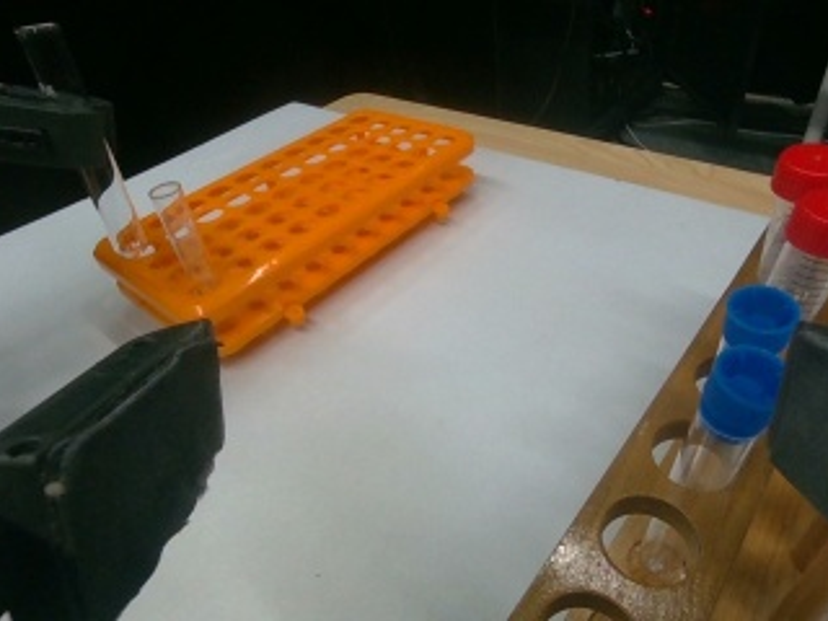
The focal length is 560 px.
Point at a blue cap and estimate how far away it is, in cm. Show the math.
Pixel: (741, 394)
Opposite edges: (729, 438), (752, 347)
Size in pixels = sqrt((752 - 729)^2 + (438 - 347)^2) = 94 px
Physical size: about 2.0 cm
Distance = focal length * physical size / size in pixels = 560 * 2.0 / 94 = 11.9 cm
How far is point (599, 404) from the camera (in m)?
0.272
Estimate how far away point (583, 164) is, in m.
0.496
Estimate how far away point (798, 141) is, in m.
1.708
